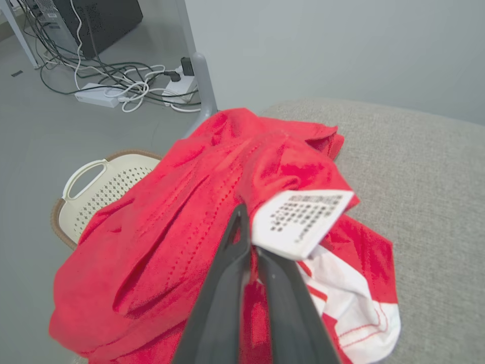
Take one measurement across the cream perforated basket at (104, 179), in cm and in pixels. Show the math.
Physical span ≈ 23.0 cm
Endpoints: (54, 231), (134, 149)
Span in pixels = √((134 - 54)² + (231 - 149)²) = 115 px
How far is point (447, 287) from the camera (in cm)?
14.2
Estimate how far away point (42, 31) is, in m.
1.018
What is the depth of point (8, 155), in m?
0.803
